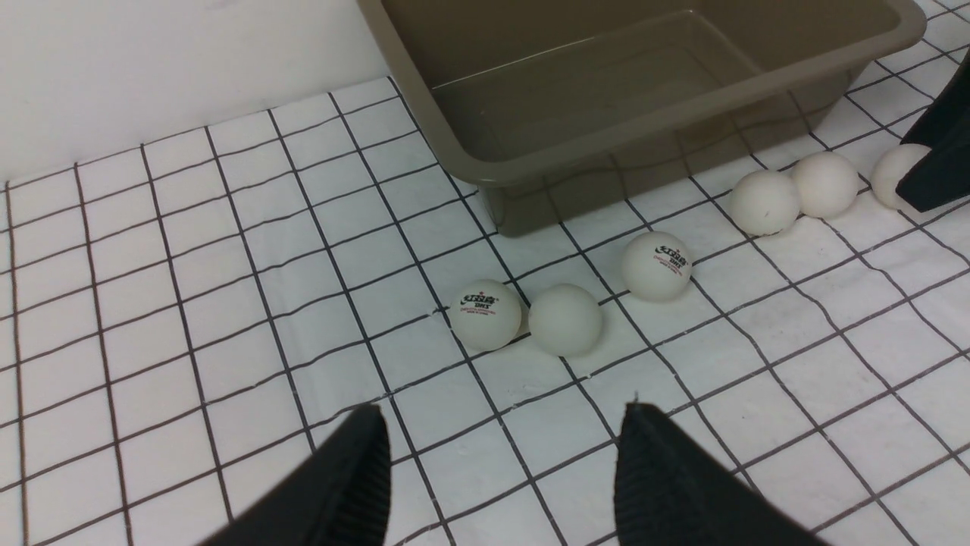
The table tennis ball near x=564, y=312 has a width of 3.9 centimetres.
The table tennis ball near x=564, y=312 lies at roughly 35.8 centimetres from the camera.
